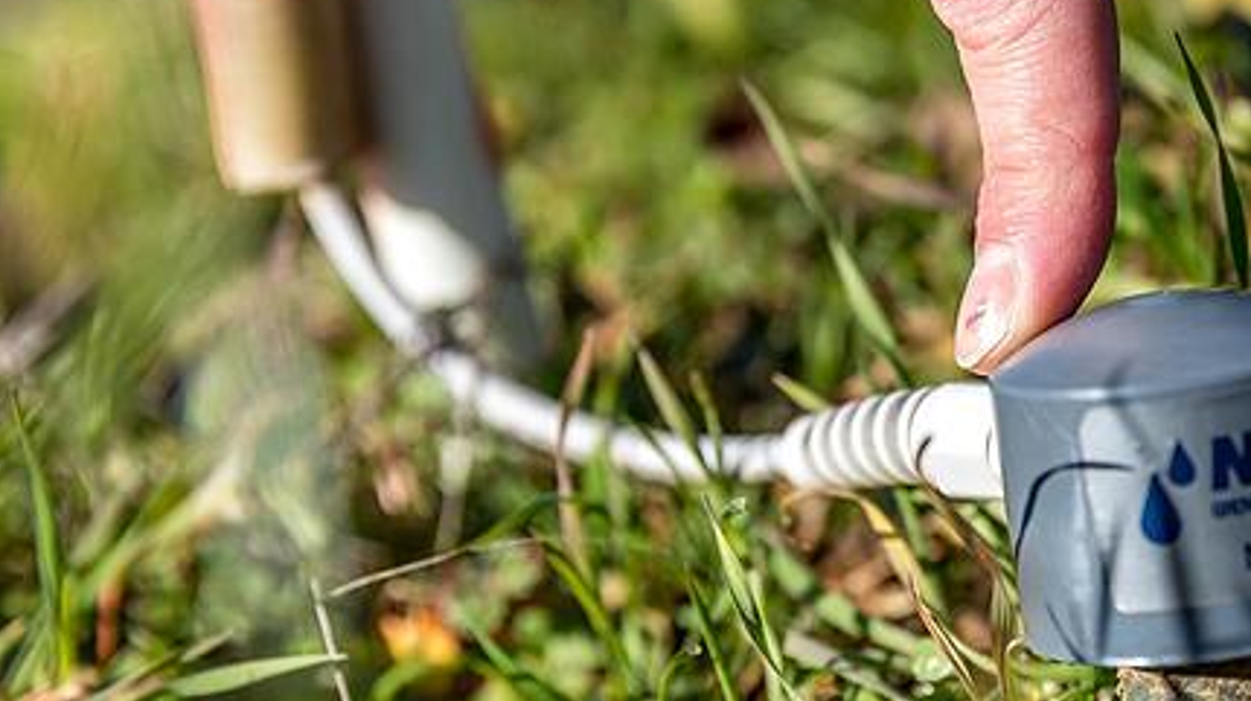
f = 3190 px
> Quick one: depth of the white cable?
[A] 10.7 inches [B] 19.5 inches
B
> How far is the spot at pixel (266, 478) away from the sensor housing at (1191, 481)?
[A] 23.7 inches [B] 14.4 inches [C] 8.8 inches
C
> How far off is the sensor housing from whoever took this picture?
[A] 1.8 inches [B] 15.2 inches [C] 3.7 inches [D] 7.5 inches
B
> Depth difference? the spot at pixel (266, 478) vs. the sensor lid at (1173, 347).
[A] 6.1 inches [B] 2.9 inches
A
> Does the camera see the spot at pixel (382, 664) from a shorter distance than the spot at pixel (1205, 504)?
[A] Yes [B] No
B
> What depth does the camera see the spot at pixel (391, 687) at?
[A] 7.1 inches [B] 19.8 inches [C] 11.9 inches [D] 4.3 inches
B
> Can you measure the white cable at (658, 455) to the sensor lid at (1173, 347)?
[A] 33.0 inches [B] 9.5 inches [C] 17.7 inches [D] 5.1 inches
D
